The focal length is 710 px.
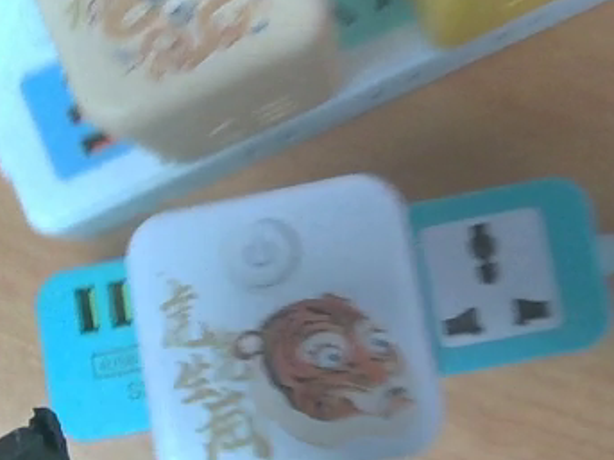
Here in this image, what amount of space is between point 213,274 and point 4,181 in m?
0.133

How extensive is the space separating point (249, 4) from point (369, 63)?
0.064m

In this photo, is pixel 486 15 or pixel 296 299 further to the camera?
pixel 486 15

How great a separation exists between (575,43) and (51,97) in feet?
0.536

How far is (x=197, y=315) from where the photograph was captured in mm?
138

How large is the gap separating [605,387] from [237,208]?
14.0 centimetres

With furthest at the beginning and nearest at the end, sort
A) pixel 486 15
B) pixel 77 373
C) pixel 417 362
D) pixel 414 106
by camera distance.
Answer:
pixel 414 106 → pixel 77 373 → pixel 486 15 → pixel 417 362

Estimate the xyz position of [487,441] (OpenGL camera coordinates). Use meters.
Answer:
(0.057, -0.066, -0.217)

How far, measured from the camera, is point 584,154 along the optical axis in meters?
0.220

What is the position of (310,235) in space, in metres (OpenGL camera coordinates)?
(0.001, -0.001, -0.138)

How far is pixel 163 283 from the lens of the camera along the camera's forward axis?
140mm

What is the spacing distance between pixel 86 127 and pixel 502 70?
0.426 ft

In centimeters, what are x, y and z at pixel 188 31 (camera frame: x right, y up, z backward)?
(-2.4, 4.0, -14.4)

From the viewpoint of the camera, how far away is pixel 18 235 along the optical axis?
23.8cm

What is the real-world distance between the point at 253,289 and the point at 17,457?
0.198ft

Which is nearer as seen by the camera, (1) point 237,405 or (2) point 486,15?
(1) point 237,405

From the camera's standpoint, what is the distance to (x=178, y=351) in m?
0.138

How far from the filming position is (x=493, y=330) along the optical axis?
190mm

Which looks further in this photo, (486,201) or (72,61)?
(486,201)

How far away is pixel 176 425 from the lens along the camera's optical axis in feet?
0.445

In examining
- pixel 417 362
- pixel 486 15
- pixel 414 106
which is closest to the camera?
pixel 417 362

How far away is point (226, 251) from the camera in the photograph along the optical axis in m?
0.139

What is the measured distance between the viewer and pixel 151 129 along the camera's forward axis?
0.154 m
